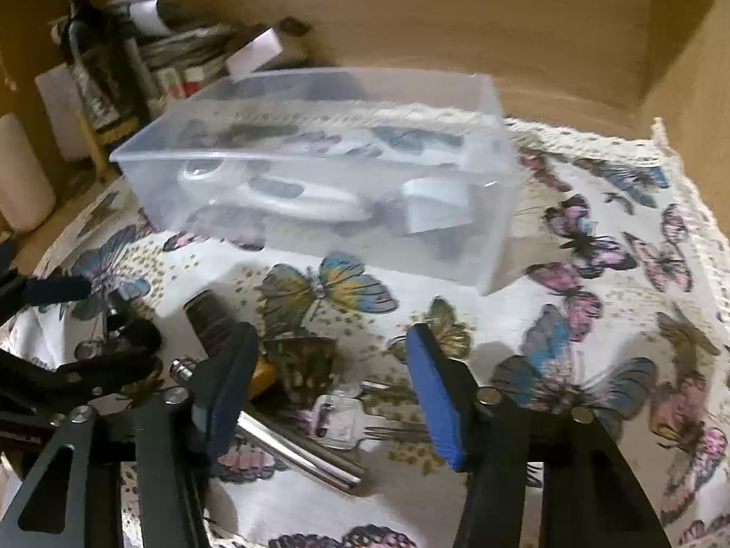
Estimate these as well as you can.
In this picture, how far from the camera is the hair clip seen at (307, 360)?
14.3 centimeters
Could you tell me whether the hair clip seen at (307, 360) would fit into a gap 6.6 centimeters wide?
yes
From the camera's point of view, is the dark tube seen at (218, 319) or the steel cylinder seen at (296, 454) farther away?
the dark tube
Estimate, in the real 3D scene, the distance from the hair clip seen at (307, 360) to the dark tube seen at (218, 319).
5.6 centimeters
